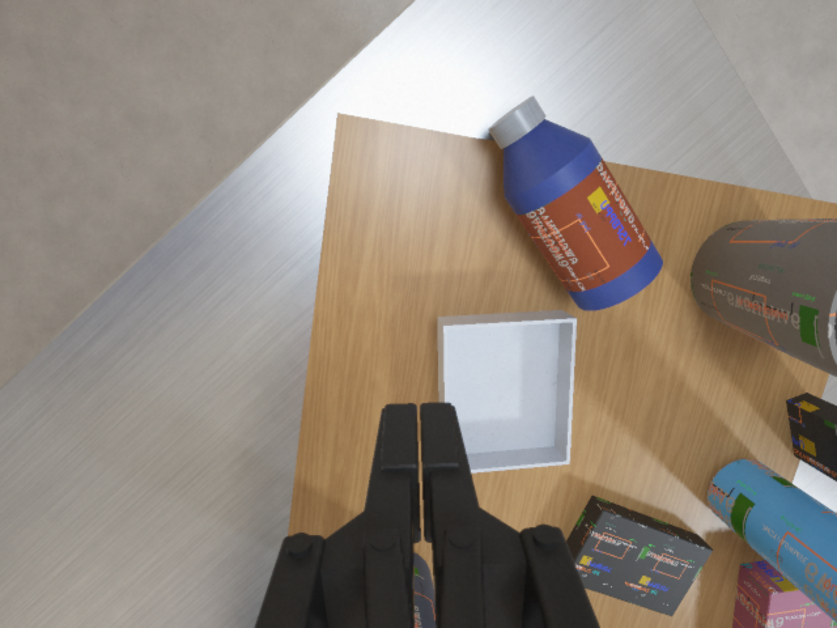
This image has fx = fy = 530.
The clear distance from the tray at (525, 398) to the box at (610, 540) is 2.0 inches.
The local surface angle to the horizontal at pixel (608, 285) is 29°.
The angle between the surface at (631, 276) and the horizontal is 2°.
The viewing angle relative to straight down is 15°.
